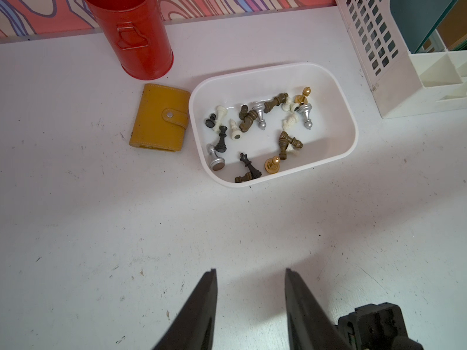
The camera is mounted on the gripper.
Pointing the fingers straight at the storage box near (350, 127) calls for a shift of 16.3 cm to the right and 0.6 cm up.
